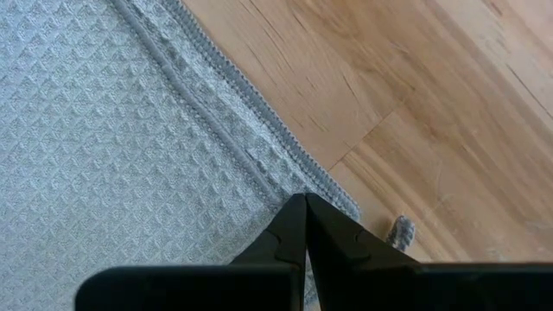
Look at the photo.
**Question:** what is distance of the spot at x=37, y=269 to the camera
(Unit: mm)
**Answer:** 111 mm

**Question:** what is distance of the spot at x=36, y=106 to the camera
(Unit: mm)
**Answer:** 103 mm

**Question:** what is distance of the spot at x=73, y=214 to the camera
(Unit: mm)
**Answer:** 108 mm

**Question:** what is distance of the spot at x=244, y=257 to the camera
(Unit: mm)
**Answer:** 61 mm

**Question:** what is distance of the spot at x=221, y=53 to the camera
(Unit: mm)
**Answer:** 101 mm

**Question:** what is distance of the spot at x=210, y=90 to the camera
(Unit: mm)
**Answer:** 102 mm

